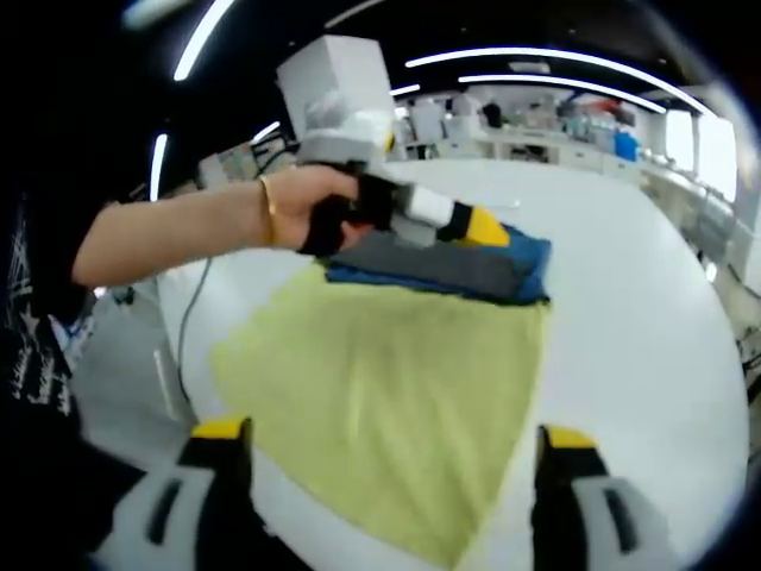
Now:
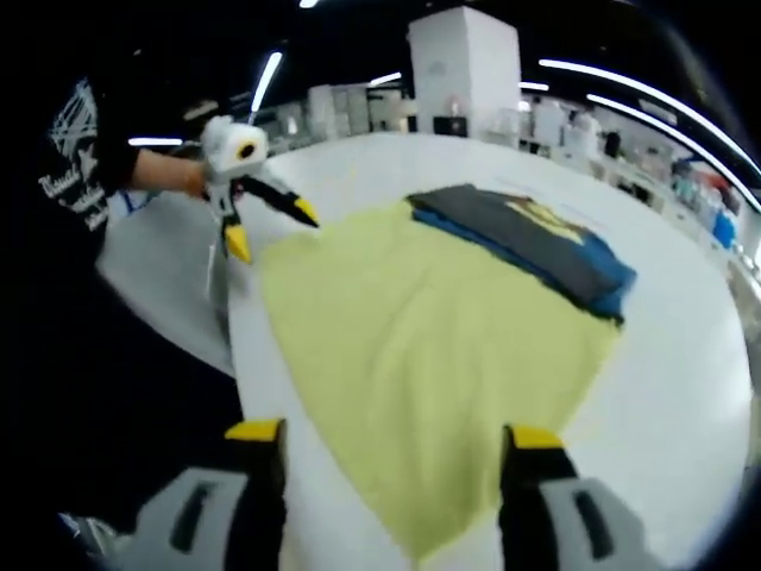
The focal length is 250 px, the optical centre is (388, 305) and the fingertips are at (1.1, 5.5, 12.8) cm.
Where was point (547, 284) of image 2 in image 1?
[467, 297]
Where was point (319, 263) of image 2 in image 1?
[261, 353]
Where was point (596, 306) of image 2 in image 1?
[518, 296]
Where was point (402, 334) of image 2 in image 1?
[357, 397]
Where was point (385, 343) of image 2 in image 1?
[347, 408]
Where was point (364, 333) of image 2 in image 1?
[325, 408]
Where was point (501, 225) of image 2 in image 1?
[408, 257]
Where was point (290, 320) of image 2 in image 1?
[259, 418]
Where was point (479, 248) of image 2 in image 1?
[395, 287]
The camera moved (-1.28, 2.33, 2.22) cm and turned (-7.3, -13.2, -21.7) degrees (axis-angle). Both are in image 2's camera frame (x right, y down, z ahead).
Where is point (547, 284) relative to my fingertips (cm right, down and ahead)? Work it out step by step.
Same point in image 1: (467, 297)
Lens distortion: too large to triangulate
Depth ≈ 20.8 cm
Right of the camera ≈ 15.4 cm
Down from the camera ≈ -2.0 cm
Offset = (right, down, depth) − fingertips = (15.4, -2.0, 20.8) − (1.1, 5.5, 12.8) = (14.3, -7.5, 8.0) cm
Between the fingers? no
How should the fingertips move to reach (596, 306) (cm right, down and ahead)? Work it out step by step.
Same point in image 1: (518, 296)
Lens distortion: too large to triangulate
Depth ≈ 17.7 cm
Right of the camera ≈ 19.6 cm
Down from the camera ≈ 0.0 cm
Offset = (right, down, depth) − fingertips = (19.6, 0.0, 17.7) − (1.1, 5.5, 12.8) = (18.5, -5.5, 4.9) cm
Between the fingers? no
